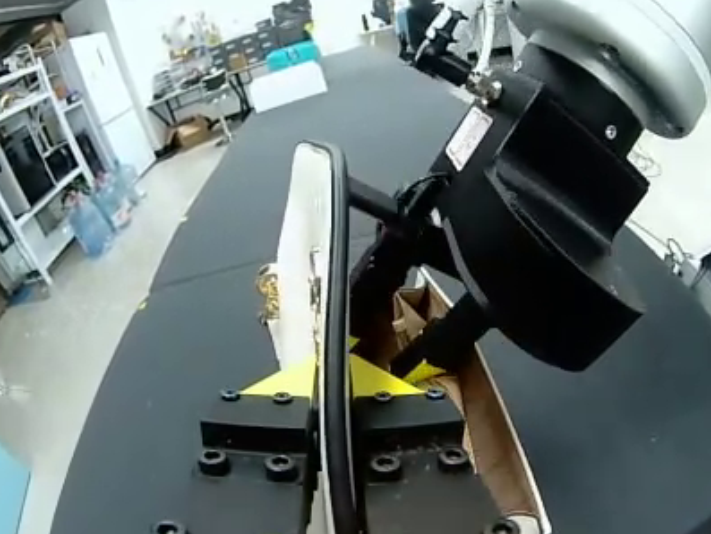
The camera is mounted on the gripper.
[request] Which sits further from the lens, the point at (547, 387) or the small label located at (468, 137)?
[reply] The point at (547, 387)
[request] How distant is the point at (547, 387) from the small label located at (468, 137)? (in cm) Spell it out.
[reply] Twenty-four centimetres
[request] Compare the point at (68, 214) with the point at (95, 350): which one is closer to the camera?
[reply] The point at (95, 350)
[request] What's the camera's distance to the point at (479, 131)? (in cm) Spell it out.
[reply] Fourteen centimetres
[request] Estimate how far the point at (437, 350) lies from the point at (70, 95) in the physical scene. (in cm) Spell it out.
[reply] Four hundred seventy-seven centimetres
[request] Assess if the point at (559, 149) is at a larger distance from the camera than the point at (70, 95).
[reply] No
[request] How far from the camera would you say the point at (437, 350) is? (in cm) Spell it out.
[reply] Twenty centimetres
